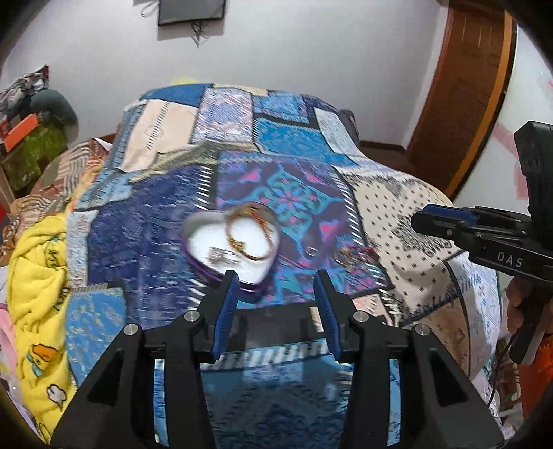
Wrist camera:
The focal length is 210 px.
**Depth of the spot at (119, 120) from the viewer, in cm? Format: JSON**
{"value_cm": 104.0}

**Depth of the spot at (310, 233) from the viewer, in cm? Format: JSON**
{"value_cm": 25.7}

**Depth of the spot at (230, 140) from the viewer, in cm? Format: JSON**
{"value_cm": 50.1}

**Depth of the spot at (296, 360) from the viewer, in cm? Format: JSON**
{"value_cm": 14.5}

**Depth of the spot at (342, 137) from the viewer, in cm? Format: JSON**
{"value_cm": 66.2}

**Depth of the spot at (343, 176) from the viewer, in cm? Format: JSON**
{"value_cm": 34.4}

